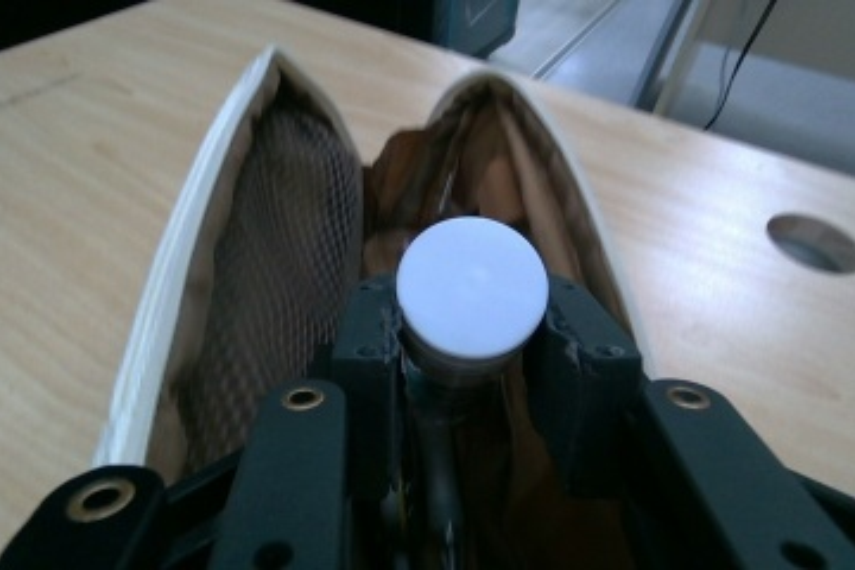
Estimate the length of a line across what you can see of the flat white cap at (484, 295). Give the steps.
Actual span ≈ 2.5 cm
Endpoints: (403, 316), (546, 280)
Apparent span = sqrt((546 - 403)^2 + (316 - 280)^2) = 147 px
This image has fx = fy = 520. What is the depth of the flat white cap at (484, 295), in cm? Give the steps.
Depth = focal length * actual span / apparent span = 520 * 2.5 / 147 = 8.8 cm
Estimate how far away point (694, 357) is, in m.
0.23
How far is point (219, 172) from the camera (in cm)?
11.6
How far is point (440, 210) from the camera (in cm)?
23.6
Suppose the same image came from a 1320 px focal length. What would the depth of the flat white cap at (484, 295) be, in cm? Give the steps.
Depth = focal length * actual span / apparent span = 1320 * 2.5 / 147 = 22.4 cm
